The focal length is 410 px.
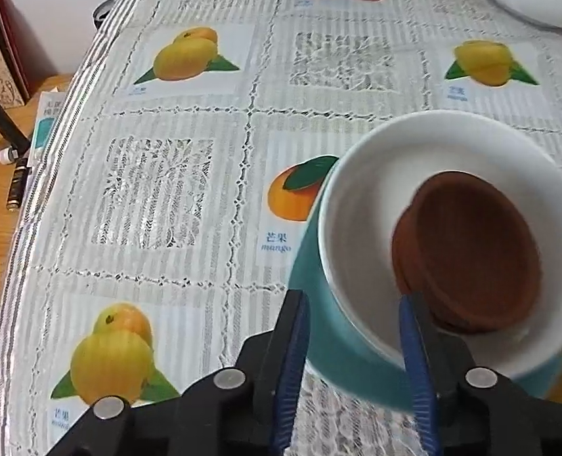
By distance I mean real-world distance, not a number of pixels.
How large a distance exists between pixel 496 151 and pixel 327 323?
4.40 inches

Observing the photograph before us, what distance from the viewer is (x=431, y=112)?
0.555 ft

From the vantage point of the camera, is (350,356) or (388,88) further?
(388,88)

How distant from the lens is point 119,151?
0.269 m

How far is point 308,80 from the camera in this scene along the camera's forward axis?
28.2 cm

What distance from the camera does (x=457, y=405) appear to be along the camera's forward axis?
2.81 inches

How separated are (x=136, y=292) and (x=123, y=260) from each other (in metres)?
0.023

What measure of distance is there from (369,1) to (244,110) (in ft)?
0.562

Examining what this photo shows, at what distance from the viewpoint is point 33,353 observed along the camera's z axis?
0.212 metres

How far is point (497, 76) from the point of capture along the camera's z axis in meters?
0.268

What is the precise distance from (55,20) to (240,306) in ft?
1.863

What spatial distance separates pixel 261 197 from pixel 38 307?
0.542ft

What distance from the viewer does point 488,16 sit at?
0.311 metres

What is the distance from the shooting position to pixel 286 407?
0.267ft

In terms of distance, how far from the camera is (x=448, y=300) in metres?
0.137

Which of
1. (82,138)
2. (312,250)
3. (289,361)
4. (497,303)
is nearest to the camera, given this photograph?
(289,361)

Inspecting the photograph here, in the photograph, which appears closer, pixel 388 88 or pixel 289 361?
pixel 289 361

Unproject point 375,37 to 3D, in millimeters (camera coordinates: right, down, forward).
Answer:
(74, -157, 300)

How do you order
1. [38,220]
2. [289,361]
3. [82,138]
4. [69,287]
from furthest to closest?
[82,138] > [38,220] > [69,287] > [289,361]

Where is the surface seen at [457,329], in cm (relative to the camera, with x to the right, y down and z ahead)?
(6.6, 4.0, 14.2)

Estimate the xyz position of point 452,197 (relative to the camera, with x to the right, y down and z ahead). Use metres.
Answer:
(0.072, -0.012, 0.161)

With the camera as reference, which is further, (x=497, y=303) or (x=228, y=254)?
(x=228, y=254)

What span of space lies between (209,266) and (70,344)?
102 millimetres
